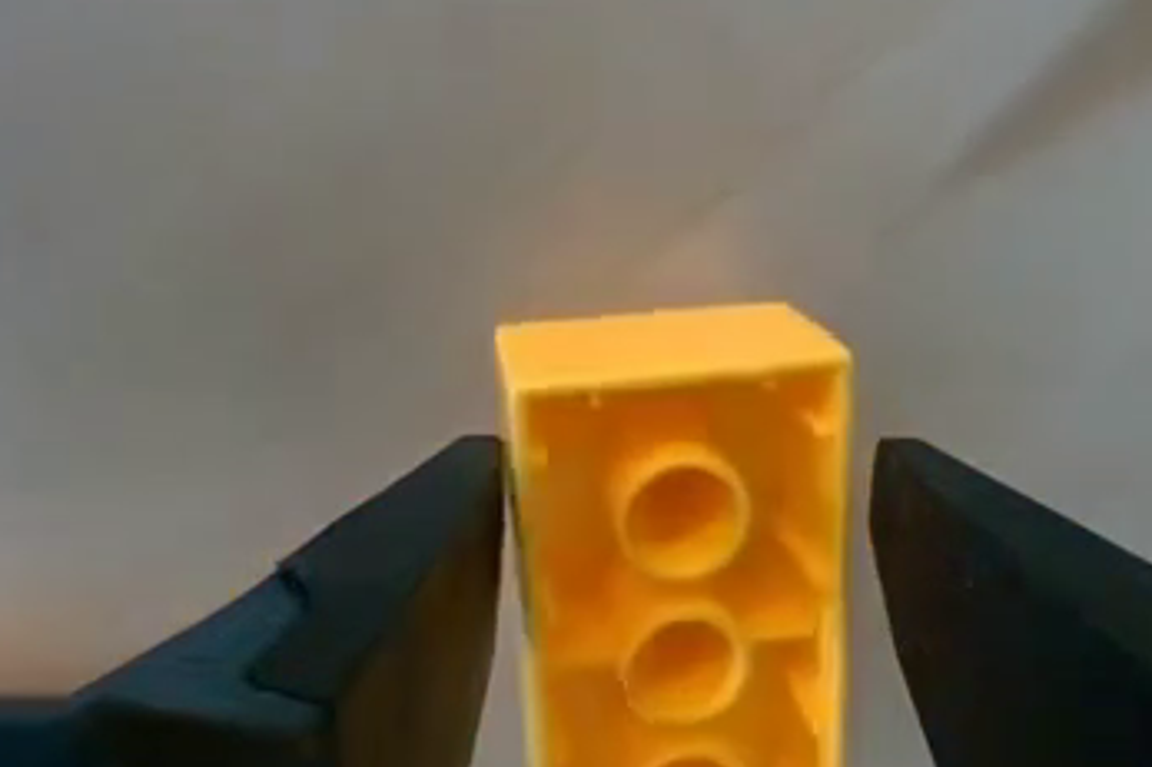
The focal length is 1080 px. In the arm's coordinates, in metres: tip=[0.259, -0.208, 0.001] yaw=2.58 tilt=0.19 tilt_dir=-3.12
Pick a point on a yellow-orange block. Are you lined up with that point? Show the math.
Yellow-orange block: pixel (672, 602)
Where the gripper would land: (707, 493)
Error right in the image ≈ -0.006 m
Error up in the image ≈ -0.006 m
Image right, in the arm's axes = (cos(yaw), sin(yaw)) = (cos(2.58), sin(2.58)) = (-0.846, 0.533)
Image up, in the arm's axes = (-sin(yaw), cos(yaw)) = (-0.533, -0.846)
Move = error right * image right + error up * image up = -0.006 * (-0.846, 0.533) + (-0.006) * (-0.533, -0.846) = (0.008, 0.002) m
Goal = tip + move = (0.259, -0.208) + (0.008, 0.002) = (0.267, -0.206) m
Length of the move = sqrt(0.008^2 + 0.002^2) = 0.008 m
Lined up (within 0.02 m)? 0.008 < 0.02, so yes
